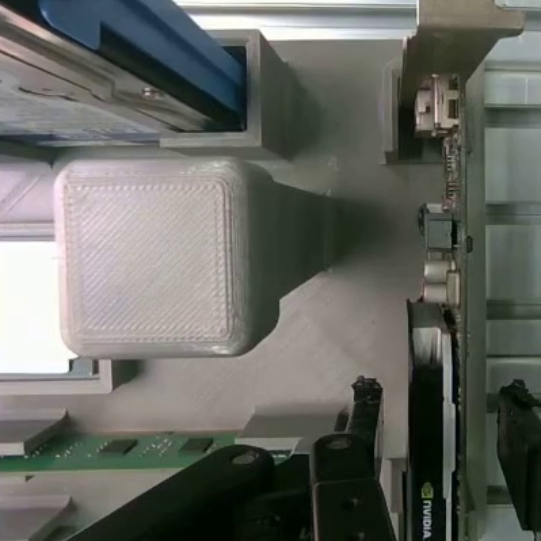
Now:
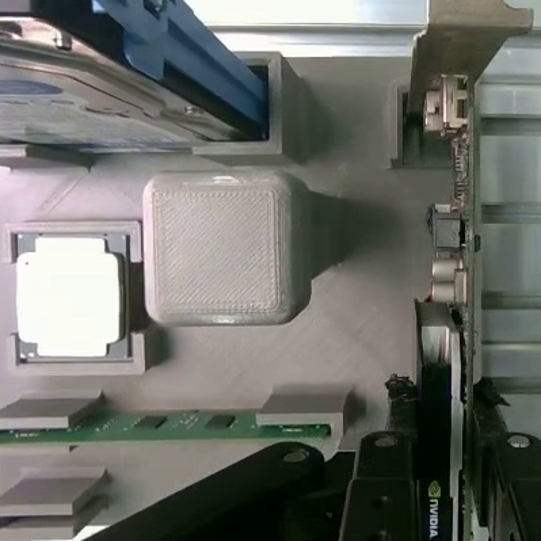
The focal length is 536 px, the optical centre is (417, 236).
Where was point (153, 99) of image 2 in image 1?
[99, 77]
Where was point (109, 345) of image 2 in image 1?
[71, 360]
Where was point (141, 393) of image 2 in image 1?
[109, 414]
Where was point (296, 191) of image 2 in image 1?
[255, 185]
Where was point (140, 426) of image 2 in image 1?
[106, 452]
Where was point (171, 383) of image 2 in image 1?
[142, 402]
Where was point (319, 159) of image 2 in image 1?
[308, 153]
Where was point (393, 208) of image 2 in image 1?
[391, 207]
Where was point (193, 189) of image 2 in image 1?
[118, 180]
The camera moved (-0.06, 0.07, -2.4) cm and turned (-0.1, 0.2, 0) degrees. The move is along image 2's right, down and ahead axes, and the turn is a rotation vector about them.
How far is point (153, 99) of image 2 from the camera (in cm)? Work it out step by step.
Match in image 1: (99, 77)
Lens distortion: small
Corrected for the turn = (99, 77) rotated by (0.1, -0.2, 0) degrees = (96, 76)
Parallax in x = 96 - 153 = -57 px
Pixels from centre = 96 - 417 = -321 px
Depth = (focal length · move right - pixels from centre · move ahead) / parallax = (536 · (-0.06) - (-321) · (-2.4)) / (-57) = (-32.16 - 770.4) / (-57) = -802.56 / (-57) = 14.1 cm
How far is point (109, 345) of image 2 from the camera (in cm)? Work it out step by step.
Match in image 1: (71, 360)
Lens distortion: too large to triangulate
Depth ≈ 22.4 cm
